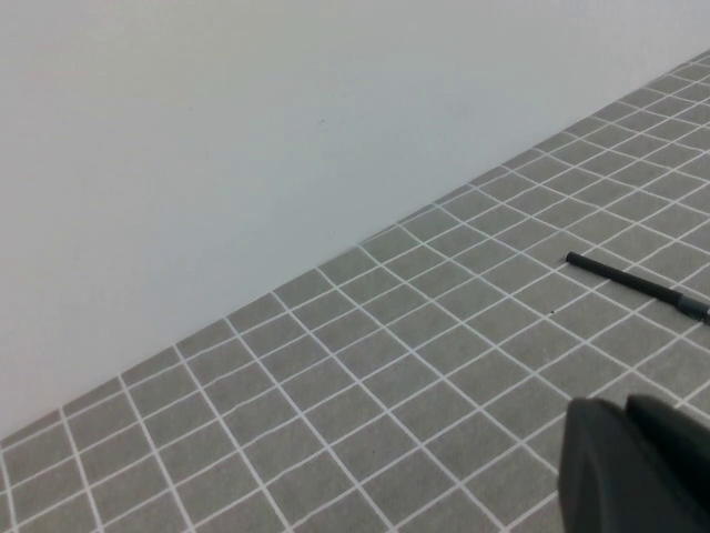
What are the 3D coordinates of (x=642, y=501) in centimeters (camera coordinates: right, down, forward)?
(3.3, 2.6, 7.6)

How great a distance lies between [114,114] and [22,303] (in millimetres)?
148

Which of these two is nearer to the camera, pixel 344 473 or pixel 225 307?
pixel 344 473

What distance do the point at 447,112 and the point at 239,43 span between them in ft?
0.685

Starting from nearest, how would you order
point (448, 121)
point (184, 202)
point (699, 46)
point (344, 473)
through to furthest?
point (344, 473) < point (184, 202) < point (448, 121) < point (699, 46)

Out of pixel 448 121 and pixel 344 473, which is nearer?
pixel 344 473

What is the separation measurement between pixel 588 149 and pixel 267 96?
33.7cm

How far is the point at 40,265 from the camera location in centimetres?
46.2

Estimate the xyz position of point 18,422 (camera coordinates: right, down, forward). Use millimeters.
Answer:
(-249, 111, 507)

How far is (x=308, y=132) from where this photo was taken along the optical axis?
0.520 m

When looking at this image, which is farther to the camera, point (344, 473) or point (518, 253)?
point (518, 253)

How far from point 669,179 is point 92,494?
519 millimetres

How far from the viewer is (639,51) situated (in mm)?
697

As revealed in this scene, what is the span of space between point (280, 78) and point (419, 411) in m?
0.255

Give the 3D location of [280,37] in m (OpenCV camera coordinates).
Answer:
(-0.049, -0.166, 0.470)

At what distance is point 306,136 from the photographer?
0.521m

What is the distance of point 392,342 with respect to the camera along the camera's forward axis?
487 mm

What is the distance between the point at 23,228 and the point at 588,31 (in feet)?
1.713

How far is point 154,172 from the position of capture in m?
0.469

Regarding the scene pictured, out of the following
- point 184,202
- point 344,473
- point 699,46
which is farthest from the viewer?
point 699,46

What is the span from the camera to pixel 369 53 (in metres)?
0.517

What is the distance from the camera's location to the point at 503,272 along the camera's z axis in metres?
0.526

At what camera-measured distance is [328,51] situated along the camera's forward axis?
49.6 centimetres
